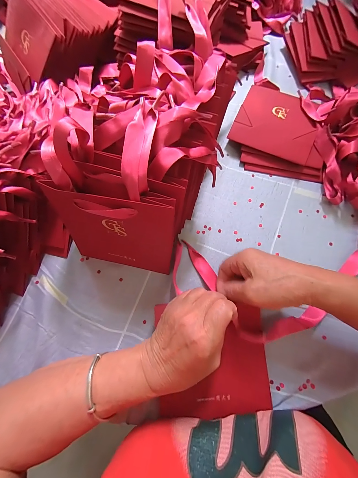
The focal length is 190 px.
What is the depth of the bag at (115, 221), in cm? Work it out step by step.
Edges: (40, 188), (174, 218)
Actual span ~ 17.0 cm
Span in the image = sqrt((174 - 40)**2 + (218 - 188)**2) = 137 px
Distance from the camera = focal length * actual span / span in the image = 190 * 17.0 / 137 = 23.6 cm
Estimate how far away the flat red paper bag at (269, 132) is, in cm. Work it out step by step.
Edges: (229, 130), (322, 164)
Actual span ~ 17.7 cm
Span in the image = sqrt((322 - 229)**2 + (164 - 130)**2) = 99 px
Distance from the camera = focal length * actual span / span in the image = 190 * 17.7 / 99 = 34.0 cm
